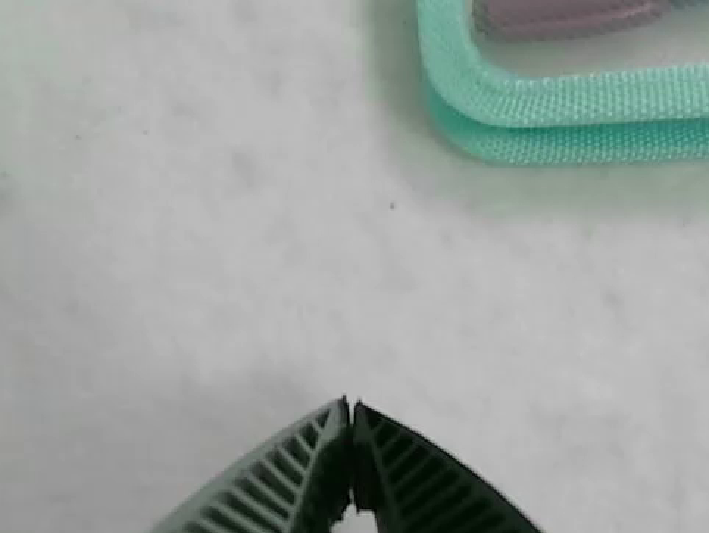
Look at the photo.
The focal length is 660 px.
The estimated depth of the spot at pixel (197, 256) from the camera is 20.8 centimetres.
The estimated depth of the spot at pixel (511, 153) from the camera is 18.7 centimetres.
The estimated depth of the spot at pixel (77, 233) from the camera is 21.6 centimetres.
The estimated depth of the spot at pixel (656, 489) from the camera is 17.6 centimetres.
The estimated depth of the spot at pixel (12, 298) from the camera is 21.7 centimetres.
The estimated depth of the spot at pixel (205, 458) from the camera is 19.9 centimetres.
